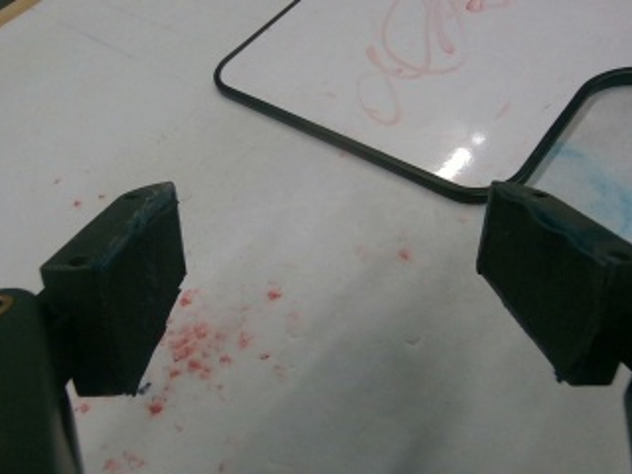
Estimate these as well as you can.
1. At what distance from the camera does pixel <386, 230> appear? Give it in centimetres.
Approximately 15 cm
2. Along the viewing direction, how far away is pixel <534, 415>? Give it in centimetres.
Approximately 11 cm
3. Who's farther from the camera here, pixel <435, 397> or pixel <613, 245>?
Pixel <435, 397>
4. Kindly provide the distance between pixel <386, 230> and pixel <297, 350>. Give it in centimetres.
Approximately 5 cm
